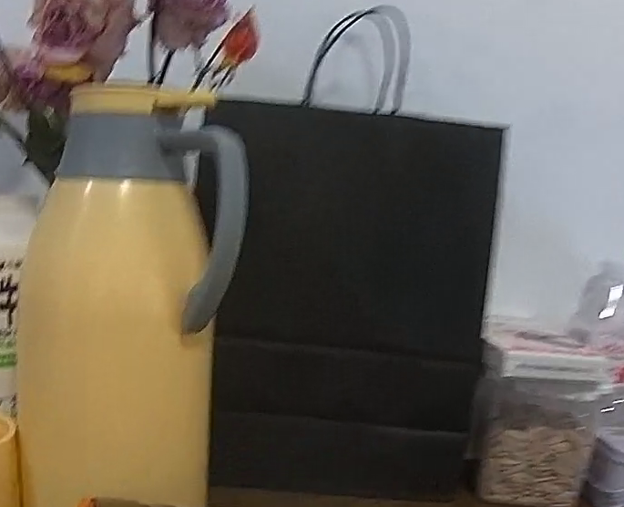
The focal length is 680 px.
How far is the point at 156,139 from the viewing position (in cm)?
42.5

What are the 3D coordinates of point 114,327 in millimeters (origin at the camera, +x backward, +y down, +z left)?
(-403, 43, 121)

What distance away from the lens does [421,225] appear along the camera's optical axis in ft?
1.809

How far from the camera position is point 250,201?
0.556 m

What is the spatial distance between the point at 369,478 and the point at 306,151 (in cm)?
27.9

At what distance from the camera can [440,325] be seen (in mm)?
554

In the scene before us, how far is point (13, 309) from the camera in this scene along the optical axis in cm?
48.8

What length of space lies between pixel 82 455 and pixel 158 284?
12.1 cm

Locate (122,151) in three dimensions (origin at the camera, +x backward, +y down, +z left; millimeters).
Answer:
(-418, -67, 118)

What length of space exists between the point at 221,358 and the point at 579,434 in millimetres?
320

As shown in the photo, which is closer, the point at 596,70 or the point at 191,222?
the point at 191,222

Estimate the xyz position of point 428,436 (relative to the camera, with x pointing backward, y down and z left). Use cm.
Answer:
(-55.8, 15.3, -10.0)

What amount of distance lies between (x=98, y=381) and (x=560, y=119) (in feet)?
1.684

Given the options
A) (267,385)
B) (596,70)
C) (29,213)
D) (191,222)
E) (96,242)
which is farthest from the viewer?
(596,70)

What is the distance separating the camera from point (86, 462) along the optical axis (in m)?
0.406

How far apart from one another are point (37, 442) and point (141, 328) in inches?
4.29

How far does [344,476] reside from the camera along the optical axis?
55.9 centimetres

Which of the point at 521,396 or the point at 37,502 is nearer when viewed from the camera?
the point at 37,502

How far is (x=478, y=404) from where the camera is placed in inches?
22.72

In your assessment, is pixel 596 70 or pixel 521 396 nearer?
pixel 521 396

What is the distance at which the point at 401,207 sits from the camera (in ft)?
1.811

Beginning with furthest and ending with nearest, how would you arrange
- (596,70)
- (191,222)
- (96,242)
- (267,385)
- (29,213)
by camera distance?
(596,70)
(267,385)
(29,213)
(191,222)
(96,242)

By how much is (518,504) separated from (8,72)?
1.883 ft
